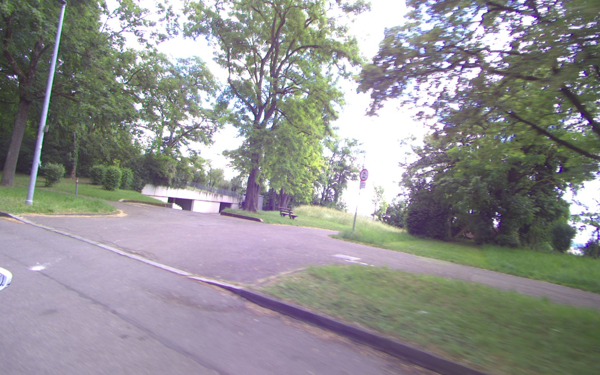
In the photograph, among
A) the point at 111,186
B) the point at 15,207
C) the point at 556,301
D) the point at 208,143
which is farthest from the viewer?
the point at 208,143

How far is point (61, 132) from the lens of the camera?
32.3 m

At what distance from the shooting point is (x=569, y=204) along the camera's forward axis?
2298cm

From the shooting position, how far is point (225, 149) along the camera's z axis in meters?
31.2

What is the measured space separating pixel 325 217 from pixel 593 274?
21.3 metres

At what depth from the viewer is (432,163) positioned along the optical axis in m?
20.6

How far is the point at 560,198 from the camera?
75.0 ft

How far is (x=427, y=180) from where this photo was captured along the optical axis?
2276 cm

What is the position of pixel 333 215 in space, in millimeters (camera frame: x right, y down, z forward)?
(3295, 1868, 31154)

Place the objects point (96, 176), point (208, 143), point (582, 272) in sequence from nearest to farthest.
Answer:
1. point (582, 272)
2. point (96, 176)
3. point (208, 143)

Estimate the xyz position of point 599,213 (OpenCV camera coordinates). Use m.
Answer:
(25.25, 1.46, 26.09)

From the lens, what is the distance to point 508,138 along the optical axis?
7.86 m

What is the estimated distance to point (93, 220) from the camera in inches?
345

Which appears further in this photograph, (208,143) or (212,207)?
(212,207)

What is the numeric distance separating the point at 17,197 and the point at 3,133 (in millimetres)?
29650

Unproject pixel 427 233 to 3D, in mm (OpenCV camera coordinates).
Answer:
(8318, 2377, 20290)

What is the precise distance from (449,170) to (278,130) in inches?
466

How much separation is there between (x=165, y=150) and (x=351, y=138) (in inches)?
1478

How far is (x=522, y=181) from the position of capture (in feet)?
61.2

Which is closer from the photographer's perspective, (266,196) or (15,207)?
(15,207)

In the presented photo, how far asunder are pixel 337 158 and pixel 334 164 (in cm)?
195

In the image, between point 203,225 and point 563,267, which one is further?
point 563,267

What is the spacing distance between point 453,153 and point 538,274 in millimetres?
8621
